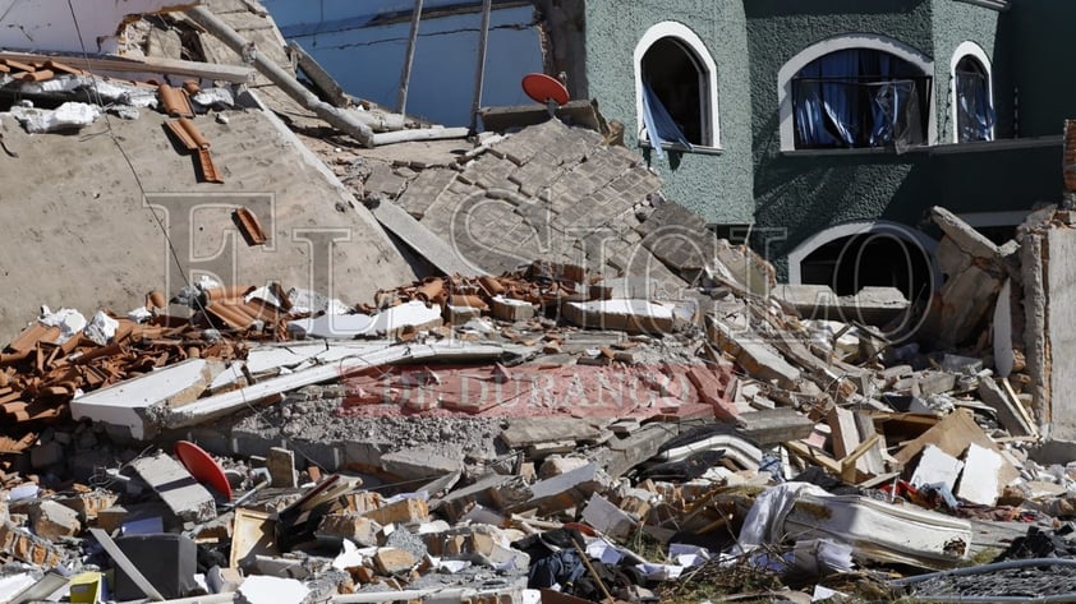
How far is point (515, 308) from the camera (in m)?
10.305
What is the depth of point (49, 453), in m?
8.469
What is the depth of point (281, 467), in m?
7.805
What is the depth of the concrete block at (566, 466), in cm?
768.0
